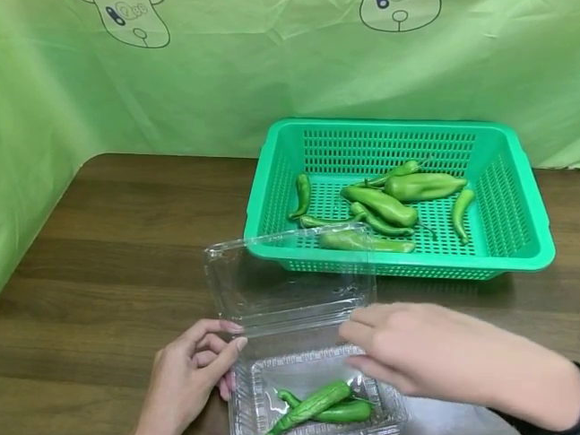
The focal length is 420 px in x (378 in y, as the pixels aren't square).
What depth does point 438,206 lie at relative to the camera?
0.611 metres

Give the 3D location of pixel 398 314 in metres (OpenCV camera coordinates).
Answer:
(0.080, 0.080, 0.303)

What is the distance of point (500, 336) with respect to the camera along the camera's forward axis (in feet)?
0.877

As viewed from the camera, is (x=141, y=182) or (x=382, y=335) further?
(x=141, y=182)

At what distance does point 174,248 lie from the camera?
60.9 cm

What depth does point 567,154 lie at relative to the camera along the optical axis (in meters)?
0.616

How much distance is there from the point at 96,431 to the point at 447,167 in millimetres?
586

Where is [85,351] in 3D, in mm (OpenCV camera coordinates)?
(-248, 183, 517)

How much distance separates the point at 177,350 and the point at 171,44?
406 millimetres

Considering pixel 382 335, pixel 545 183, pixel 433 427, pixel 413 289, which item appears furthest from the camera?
pixel 545 183

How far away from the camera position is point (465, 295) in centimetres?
52.1

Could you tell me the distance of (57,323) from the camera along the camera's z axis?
0.545 metres

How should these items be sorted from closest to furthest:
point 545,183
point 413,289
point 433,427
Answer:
point 433,427 < point 413,289 < point 545,183

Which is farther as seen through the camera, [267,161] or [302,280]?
[267,161]

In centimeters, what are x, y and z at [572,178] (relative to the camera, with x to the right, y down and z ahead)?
(44.5, -6.9, 63.4)

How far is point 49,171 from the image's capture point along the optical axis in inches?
25.43

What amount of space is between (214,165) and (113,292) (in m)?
0.285

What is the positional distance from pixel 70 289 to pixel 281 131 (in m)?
0.376

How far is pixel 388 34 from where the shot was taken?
0.479 metres

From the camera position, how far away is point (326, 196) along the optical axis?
64.5 cm

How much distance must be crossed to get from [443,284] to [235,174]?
38.9cm

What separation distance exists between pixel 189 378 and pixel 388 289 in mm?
264
